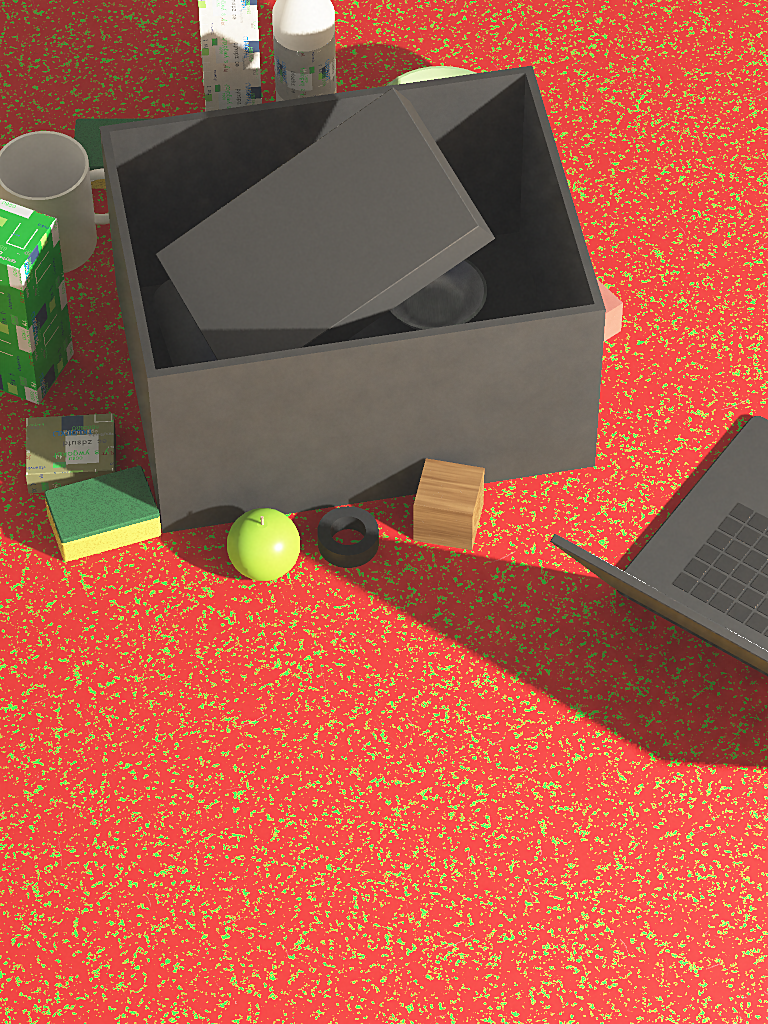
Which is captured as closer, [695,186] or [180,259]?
[180,259]

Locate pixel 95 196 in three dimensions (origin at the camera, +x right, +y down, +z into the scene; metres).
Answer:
(-0.282, -0.308, 3.322)

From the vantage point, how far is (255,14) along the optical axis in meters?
3.128

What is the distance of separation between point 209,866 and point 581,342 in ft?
1.833

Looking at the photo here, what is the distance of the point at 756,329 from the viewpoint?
321.4 centimetres

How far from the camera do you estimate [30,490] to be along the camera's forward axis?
3.097 m

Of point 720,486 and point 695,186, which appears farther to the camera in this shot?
point 695,186

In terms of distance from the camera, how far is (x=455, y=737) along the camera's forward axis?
2.937m

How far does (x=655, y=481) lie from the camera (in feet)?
10.187

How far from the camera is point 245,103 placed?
10.562 ft

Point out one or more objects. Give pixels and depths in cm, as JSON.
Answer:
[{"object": "sponge", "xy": [102, 513], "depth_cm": 304.4}]

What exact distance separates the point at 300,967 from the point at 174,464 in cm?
47.5

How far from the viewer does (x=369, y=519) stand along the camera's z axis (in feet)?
10.029

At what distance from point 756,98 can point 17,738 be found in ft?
3.364

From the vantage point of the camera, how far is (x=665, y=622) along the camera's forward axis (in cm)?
300.9

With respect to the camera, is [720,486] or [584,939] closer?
[584,939]

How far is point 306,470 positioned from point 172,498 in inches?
4.80

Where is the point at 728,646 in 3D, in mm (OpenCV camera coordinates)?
(290, 113, 2871)
